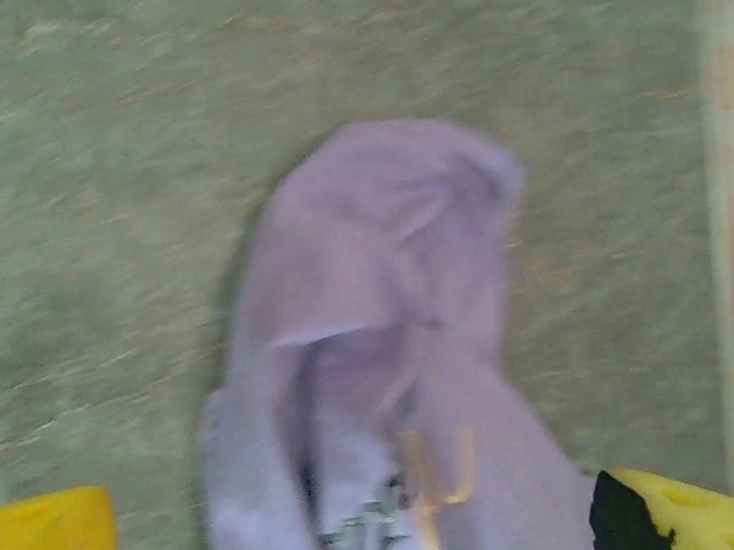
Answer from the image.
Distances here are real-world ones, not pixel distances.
[INFO] Euclidean distance pixel (x=730, y=413) to pixel (x=131, y=437): 45 centimetres
[INFO] pixel (x=730, y=413) distance from viewpoint: 45 centimetres
[INFO] pixel (x=614, y=40) to pixel (x=723, y=392) straight line: 29 centimetres
[INFO] farther-by pixel (x=724, y=4) vs pixel (x=131, y=437): 30 centimetres
